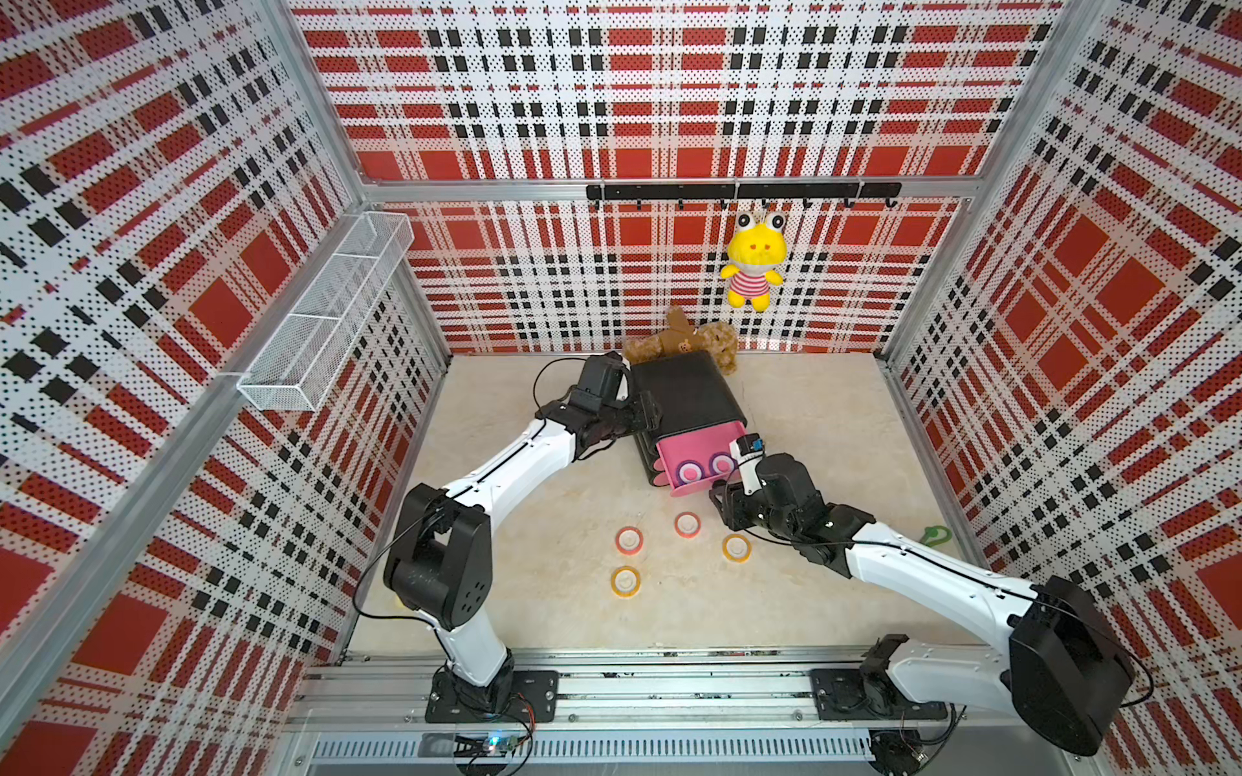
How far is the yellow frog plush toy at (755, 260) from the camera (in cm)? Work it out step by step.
Physical size: about 10.8 cm
Edge pixels: (728, 257), (782, 263)
Size in the image = sqrt((782 - 728)^2 + (263 - 257)^2) = 54 px
Focal length: about 470 px
Depth = focal length * physical size / size in the image = 470 * 10.8 / 54 = 94.0 cm
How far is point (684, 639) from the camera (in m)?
0.804
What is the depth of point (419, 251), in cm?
104.8
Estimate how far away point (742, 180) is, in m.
0.908
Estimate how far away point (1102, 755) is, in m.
0.707
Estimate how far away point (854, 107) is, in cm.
82.4
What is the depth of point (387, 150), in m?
0.871
